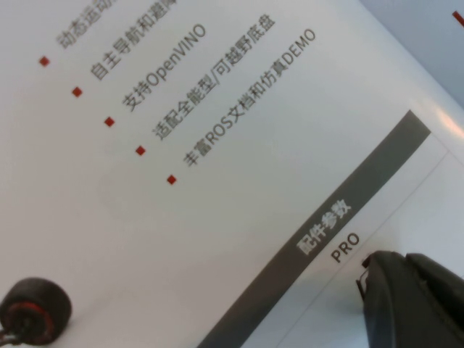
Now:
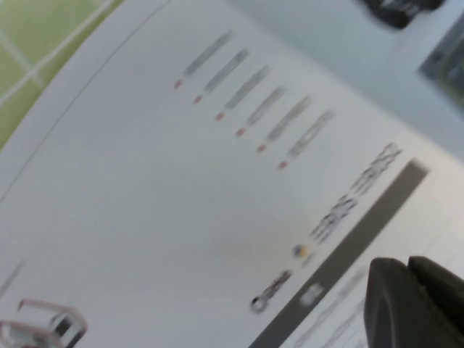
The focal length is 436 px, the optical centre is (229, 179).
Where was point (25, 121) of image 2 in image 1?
out of view
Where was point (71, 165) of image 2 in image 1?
out of view
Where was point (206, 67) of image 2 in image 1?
out of view
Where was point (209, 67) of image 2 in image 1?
out of view
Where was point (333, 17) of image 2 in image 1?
out of view
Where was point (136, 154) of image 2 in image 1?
out of view
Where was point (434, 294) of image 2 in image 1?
on the gripper
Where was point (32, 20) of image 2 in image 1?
out of view
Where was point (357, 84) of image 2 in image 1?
out of view
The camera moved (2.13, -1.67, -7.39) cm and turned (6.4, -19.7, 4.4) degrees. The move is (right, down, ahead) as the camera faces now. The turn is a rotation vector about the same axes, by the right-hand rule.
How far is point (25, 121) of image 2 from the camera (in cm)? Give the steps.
Match in image 1: out of view, so can't triangulate
Depth by eye ~ 22.5 cm
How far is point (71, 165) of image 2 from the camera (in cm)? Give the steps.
Match in image 1: out of view, so can't triangulate
Depth by eye ~ 21.2 cm
